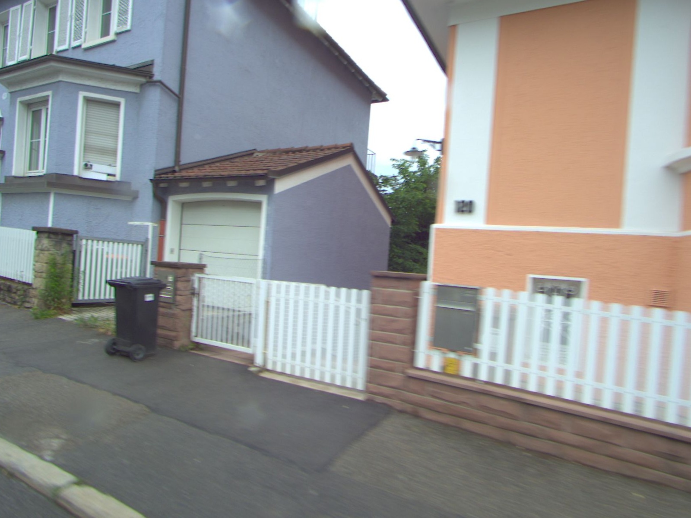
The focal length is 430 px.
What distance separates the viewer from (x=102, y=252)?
7.75 meters

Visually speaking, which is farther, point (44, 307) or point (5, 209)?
point (5, 209)

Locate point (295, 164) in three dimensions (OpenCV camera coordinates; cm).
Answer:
(-101, -184, 863)

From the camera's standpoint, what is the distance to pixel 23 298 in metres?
7.16

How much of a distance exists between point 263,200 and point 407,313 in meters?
4.48

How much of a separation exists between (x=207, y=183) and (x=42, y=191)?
3619 mm

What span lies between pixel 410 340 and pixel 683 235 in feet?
10.7

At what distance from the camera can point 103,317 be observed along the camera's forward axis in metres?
6.91

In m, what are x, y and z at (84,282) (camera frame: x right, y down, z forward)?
(-4.46, 0.39, 7.18)

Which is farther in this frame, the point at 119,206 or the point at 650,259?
the point at 119,206

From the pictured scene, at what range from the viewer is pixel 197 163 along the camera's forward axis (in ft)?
31.5

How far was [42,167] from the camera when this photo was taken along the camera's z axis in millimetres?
9236

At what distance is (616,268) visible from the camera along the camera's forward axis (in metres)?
4.94

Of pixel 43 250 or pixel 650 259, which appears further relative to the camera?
pixel 43 250

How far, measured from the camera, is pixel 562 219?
17.4 ft

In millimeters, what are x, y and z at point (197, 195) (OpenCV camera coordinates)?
(-2948, -1211, 8461)

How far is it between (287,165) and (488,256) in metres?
4.48

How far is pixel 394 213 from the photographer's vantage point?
1469cm

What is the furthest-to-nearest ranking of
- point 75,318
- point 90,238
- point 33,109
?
point 33,109 → point 90,238 → point 75,318

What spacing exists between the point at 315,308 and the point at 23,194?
8108 millimetres

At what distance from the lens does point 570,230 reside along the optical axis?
17.0 ft

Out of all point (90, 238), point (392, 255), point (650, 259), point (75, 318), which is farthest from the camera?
point (392, 255)

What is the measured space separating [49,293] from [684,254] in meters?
8.77
